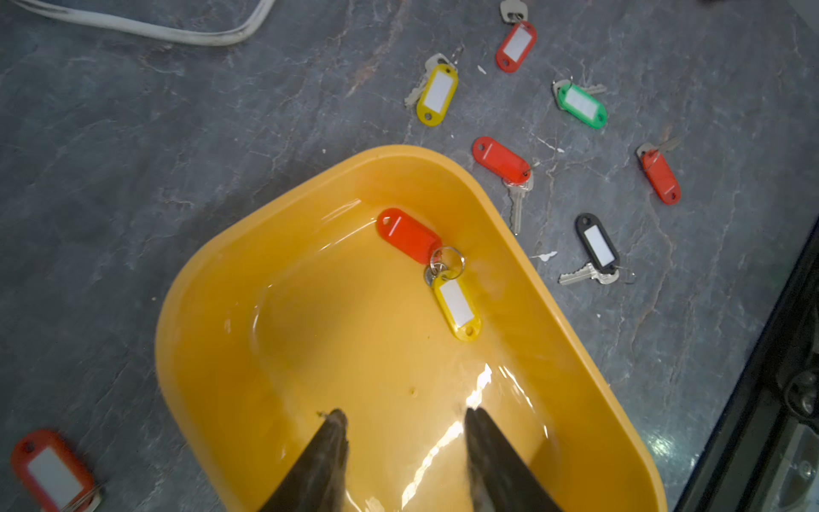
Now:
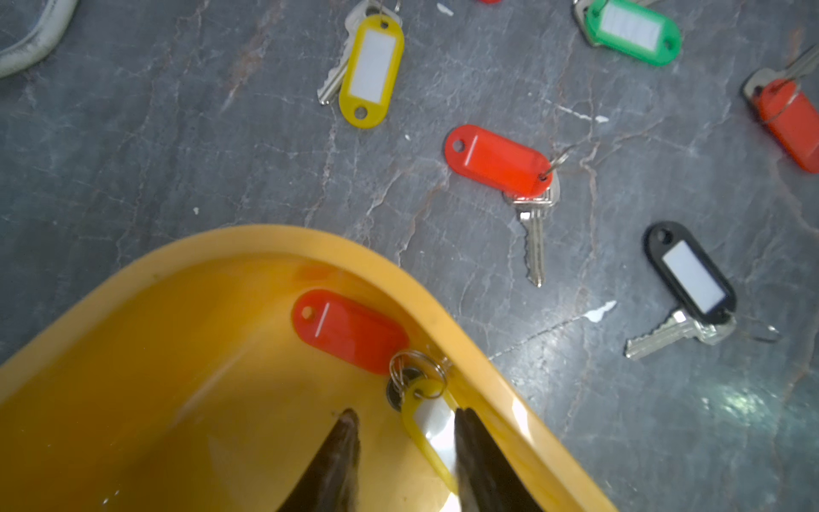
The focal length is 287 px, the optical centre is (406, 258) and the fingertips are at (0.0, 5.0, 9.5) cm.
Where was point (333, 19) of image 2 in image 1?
[417, 60]
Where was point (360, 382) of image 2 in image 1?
[410, 267]
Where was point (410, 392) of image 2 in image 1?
[440, 276]
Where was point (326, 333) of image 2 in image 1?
[395, 234]
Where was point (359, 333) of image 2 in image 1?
[415, 237]
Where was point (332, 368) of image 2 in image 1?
[396, 257]
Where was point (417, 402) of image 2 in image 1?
[443, 281]
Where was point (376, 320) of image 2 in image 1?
[425, 231]
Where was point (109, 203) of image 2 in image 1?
[271, 135]
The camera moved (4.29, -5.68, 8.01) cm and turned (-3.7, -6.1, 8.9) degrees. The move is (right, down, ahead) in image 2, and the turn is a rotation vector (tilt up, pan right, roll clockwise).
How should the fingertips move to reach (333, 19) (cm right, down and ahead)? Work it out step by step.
Match in image 1: (417, 60)
Lens distortion: small
With the camera's turn undone = (417, 60) rotated by (3.7, 6.1, -8.9) degrees = (415, 29)
Disparity in x = 415 − 333 = 82 px
Pixels from centre = 415 − 406 = 9 px
Depth = (focal length × move right − pixels from centre × move ahead) / disparity = (287 × 4.29 − 9 × 8.01) / 82 = (1231.23 − 72.09) / 82 = 1159.14 / 82 = 14.1 cm
Right of the camera ≈ -3.6 cm
Down from the camera ≈ -11.0 cm
From the fingertips = (right, down, depth) − fingertips = (-3.6, -11.0, 14.1) − (0.0, 5.0, 9.5) = (-3.6, -16.0, 4.6) cm
Would the fingertips close on that exact spot? no
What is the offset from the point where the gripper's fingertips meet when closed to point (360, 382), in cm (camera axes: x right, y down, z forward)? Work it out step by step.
Match in image 1: (410, 267)
Lens distortion: small
With the camera's turn undone = (410, 267) rotated by (3.7, 6.1, -8.9) degrees = (441, 245)
Disparity in y = 245 − 382 = -137 px
Pixels from centre = 245 − 258 = -13 px
Depth = (focal length × move down − pixels from centre × move ahead) / disparity = (287 × (-5.68) − (-13) × 8.01) / (-137) = (-1630.16 − (-104.13)) / (-137) = -1526.03 / (-137) = 11.1 cm
Right of the camera ≈ -1.8 cm
Down from the camera ≈ 4.5 cm
From the fingertips = (right, down, depth) − fingertips = (-1.8, 4.5, 11.1) − (0.0, 5.0, 9.5) = (-1.8, -0.5, 1.6) cm
Would the fingertips close on that exact spot? no
